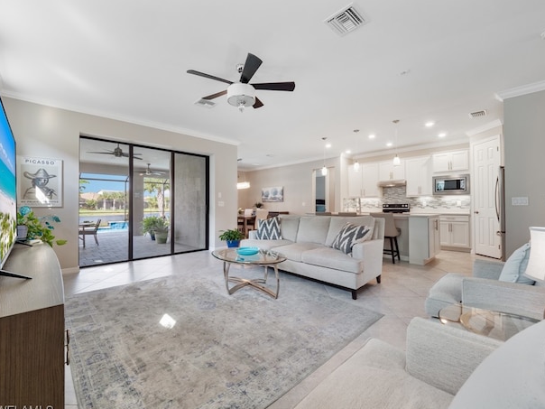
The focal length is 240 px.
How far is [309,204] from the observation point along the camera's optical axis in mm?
8354

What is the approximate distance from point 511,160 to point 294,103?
3202 mm

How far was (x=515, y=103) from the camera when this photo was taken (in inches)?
133

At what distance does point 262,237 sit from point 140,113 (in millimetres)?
3040

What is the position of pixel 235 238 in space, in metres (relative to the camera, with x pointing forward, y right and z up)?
(4.69, -0.73, -0.67)

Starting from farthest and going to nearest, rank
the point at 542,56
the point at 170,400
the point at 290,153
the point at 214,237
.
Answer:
the point at 290,153, the point at 214,237, the point at 542,56, the point at 170,400

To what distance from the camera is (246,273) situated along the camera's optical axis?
3.74 metres

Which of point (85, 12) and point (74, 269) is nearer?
point (85, 12)

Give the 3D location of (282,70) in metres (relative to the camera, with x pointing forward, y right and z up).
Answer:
(2.90, 0.13, 1.60)

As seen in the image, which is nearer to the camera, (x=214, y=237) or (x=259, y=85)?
(x=259, y=85)

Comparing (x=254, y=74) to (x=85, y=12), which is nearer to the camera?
(x=85, y=12)

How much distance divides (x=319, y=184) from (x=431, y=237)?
14.3ft

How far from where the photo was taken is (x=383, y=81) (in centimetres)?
317

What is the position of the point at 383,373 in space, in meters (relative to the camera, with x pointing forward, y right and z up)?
(0.96, 0.44, -0.68)

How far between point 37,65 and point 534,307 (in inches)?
194

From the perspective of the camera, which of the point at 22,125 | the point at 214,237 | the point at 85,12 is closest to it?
the point at 85,12

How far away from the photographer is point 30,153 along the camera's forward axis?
11.5 ft

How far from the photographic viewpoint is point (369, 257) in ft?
9.79

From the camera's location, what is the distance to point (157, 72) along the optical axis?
2.95 metres

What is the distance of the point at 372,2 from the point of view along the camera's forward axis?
1.94 meters

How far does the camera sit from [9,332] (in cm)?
63

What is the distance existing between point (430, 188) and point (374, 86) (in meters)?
4.08

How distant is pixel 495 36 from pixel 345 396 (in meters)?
3.32
